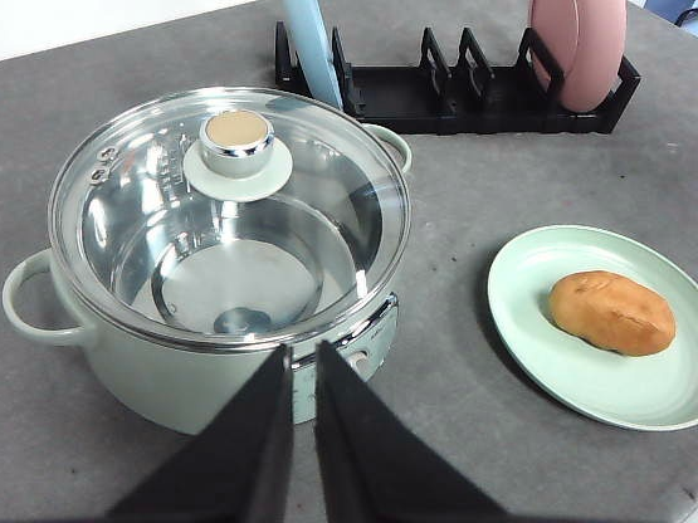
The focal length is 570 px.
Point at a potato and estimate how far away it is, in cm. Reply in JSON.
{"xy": [611, 311], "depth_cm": 46.1}
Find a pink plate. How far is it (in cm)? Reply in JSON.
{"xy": [577, 20], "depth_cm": 60.0}
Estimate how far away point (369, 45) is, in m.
0.813
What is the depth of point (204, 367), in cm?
32.3
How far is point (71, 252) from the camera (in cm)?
35.5
